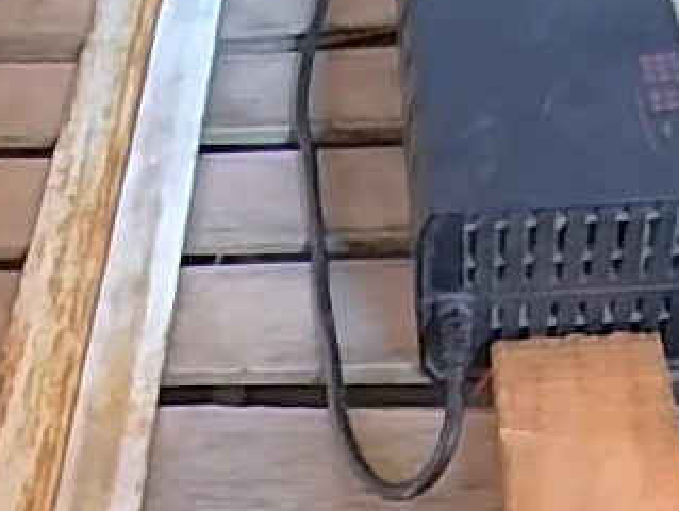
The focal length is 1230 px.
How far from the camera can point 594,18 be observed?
471 mm

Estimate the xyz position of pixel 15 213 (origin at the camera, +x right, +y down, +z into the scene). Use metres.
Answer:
(-0.143, -0.018, 0.541)

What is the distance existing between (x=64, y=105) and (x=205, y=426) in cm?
21.5

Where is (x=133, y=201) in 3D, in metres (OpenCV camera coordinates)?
(-0.091, -0.024, 0.543)

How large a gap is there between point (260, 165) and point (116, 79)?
0.098 meters

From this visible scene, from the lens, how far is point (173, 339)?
1.591 ft

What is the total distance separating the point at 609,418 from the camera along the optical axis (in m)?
0.412

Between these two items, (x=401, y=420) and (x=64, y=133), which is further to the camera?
(x=64, y=133)

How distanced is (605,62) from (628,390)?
0.117 metres

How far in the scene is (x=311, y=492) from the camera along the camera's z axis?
427 mm

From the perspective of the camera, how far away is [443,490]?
421 millimetres

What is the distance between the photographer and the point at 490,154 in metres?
0.416

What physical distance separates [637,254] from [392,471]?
0.363ft

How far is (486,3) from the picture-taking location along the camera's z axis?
1.578 feet

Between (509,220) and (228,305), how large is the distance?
0.140 metres

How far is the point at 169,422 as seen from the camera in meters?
0.455

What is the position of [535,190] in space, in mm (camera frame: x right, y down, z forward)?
(63, -20, 405)

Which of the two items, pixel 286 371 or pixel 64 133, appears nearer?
pixel 286 371

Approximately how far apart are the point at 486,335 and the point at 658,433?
71 millimetres

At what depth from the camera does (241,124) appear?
58.2 centimetres
